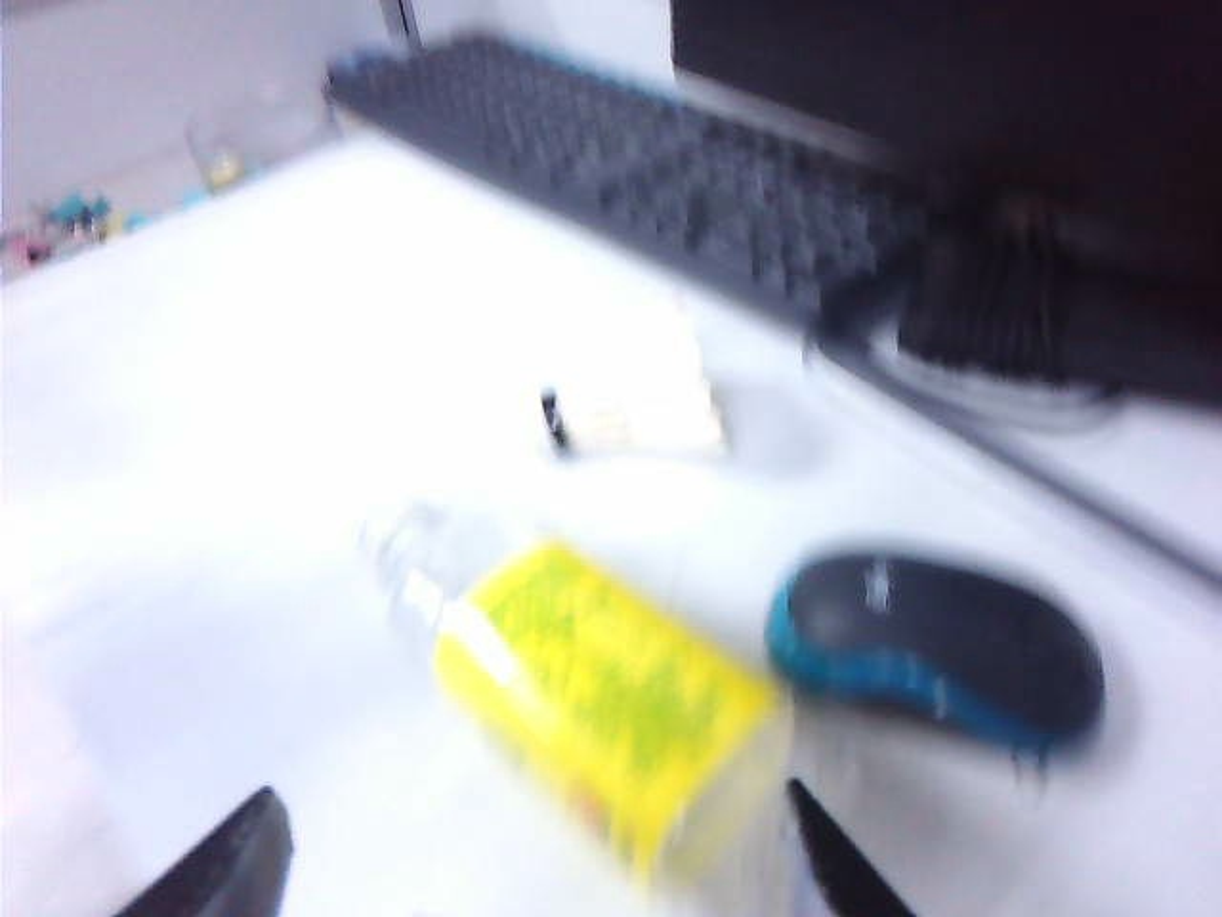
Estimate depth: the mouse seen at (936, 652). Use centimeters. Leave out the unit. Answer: 24.4
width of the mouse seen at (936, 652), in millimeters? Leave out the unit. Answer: 48
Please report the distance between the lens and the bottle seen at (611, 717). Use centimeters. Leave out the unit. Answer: 21.4
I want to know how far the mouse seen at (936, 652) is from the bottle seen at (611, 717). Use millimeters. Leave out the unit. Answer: 96
